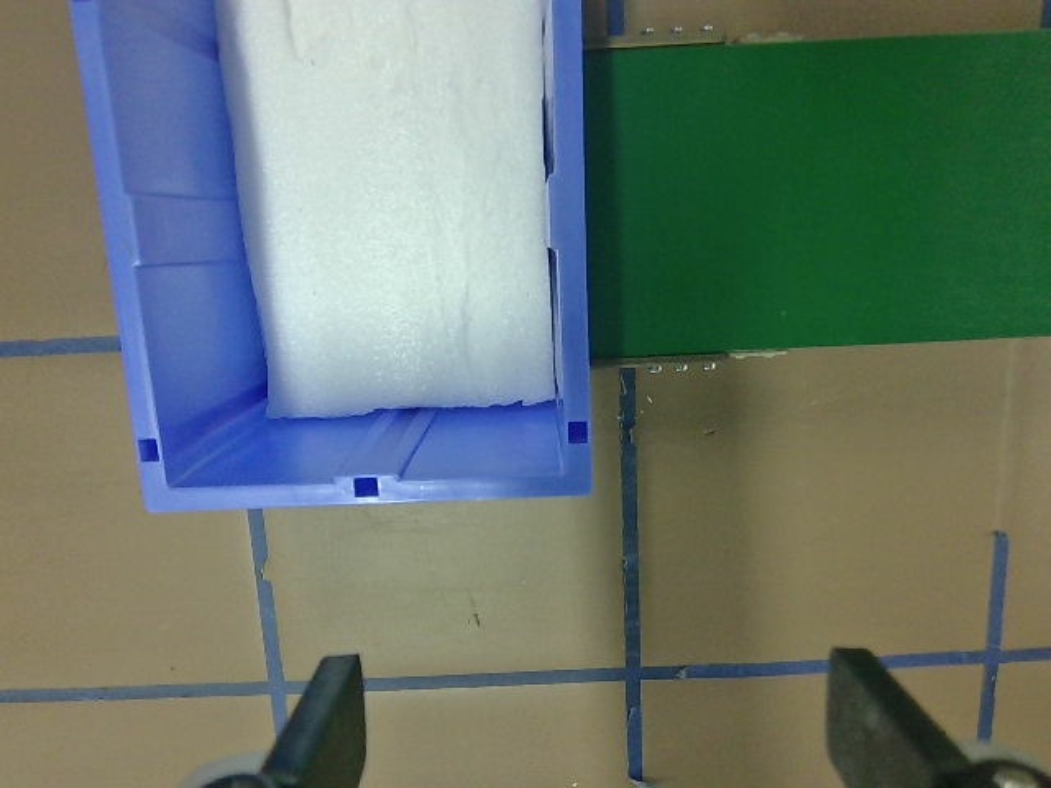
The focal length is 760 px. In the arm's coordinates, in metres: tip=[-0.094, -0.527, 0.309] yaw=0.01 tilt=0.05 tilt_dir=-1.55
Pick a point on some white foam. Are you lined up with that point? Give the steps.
White foam: at (385, 115)
Going straight down, the gripper lands at: (560, 457)
Gap right in the picture ≈ -0.087 m
Gap up in the picture ≈ 0.166 m
Picture right, in the arm's axes = (cos(yaw), sin(yaw)) = (cos(0.01), sin(0.01)) = (1.000, 0.010)
Picture up, in the arm's axes = (-sin(yaw), cos(yaw)) = (-0.010, 1.000)
Move = gap right * picture right + gap up * picture up = -0.087 * (1.000, 0.010) + 0.166 * (-0.010, 1.000) = (-0.089, 0.165) m
New position = tip + move = (-0.094, -0.527) + (-0.089, 0.165) = (-0.183, -0.362) m
Distance to move = sqrt((-0.089)^2 + 0.165^2) = 0.187 m
Lined up (within 0.02 m)? 0.187 >= 0.02, so no
